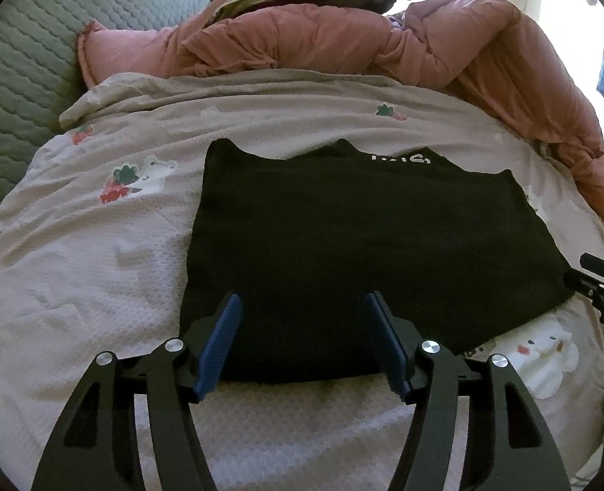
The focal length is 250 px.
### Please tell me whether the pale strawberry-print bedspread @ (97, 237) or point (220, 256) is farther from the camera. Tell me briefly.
The pale strawberry-print bedspread @ (97, 237) is the farther one.

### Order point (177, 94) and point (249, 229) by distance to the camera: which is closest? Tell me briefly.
That's point (249, 229).

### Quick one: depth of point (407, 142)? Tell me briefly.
Roughly 32.5 cm from the viewpoint.

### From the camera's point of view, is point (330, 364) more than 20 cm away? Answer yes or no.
no

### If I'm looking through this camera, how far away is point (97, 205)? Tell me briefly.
I'd estimate 20.6 cm.

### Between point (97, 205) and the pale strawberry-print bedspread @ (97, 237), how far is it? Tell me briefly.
Somewhere around 5.0 cm.

